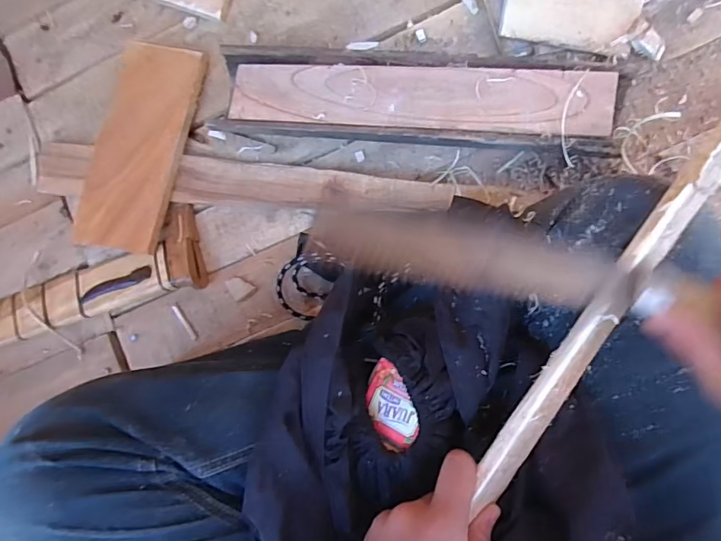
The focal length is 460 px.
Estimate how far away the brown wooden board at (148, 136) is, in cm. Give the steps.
Edge pixels: (168, 46), (110, 247)
True size ≈ 23.7 cm
Apparent size = √((168 − 110)² + (247 − 46)²) = 209 px
Depth = focal length × true size / apparent size = 460 × 23.7 / 209 = 52.2 cm
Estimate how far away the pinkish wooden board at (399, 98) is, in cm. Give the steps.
Edge pixels: (230, 95), (615, 105)
True size ≈ 38.4 cm
Apparent size = √((615 − 230)² + (105 − 95)²) = 385 px
Depth = focal length × true size / apparent size = 460 × 38.4 / 385 = 45.9 cm
